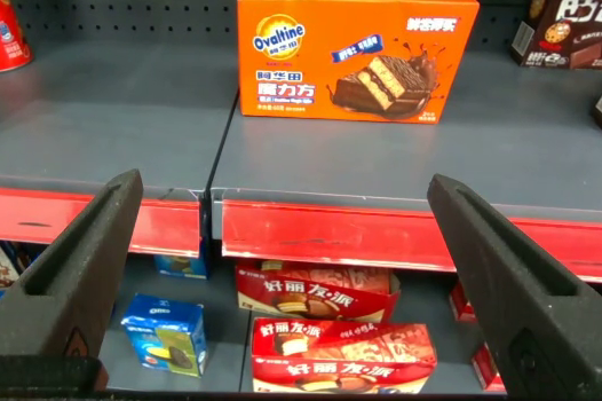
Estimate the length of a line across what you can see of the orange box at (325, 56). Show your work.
Actual span ≈ 16.5 cm
Opposite edges: (239, 56), (461, 56)
Span in pixels = 461 - 239 = 222 px
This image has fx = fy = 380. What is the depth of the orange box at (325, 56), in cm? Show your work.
Depth = focal length * actual span / span in pixels = 380 * 16.5 / 222 = 28.2 cm
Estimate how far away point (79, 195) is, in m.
0.265
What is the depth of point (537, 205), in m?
0.241
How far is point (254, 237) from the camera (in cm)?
25.5
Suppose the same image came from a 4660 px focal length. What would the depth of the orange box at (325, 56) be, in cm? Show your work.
Depth = focal length * actual span / span in pixels = 4660 * 16.5 / 222 = 346.4 cm
